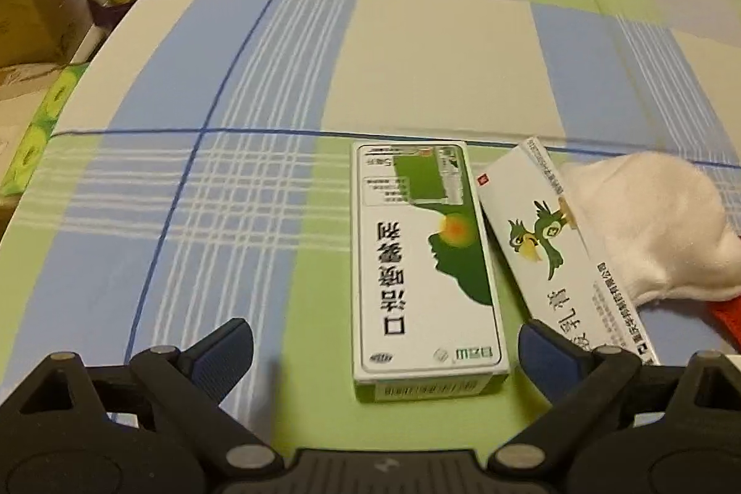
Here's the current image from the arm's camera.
| 3D dist the flat carton seen at [427, 265] to the white sock seen at [653, 221] | 11 cm |
| the flat carton physical width | 5 cm |
| the white sock depth (from camera) | 19 cm |
| depth of the flat carton | 18 cm |
